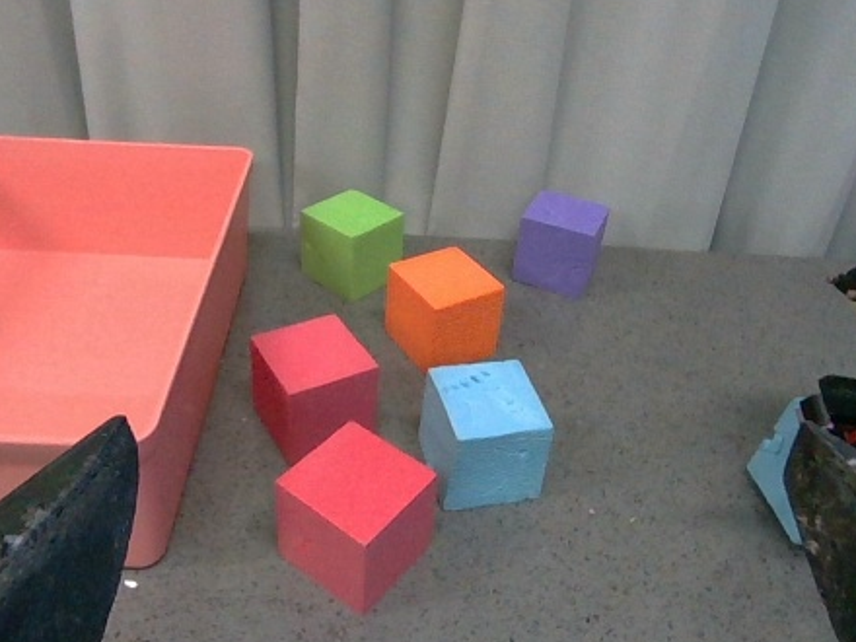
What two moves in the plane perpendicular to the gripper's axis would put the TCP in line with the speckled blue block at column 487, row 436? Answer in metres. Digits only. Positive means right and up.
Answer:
(0.046, -0.205)
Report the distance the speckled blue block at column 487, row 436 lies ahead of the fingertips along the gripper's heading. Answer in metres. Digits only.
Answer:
0.249
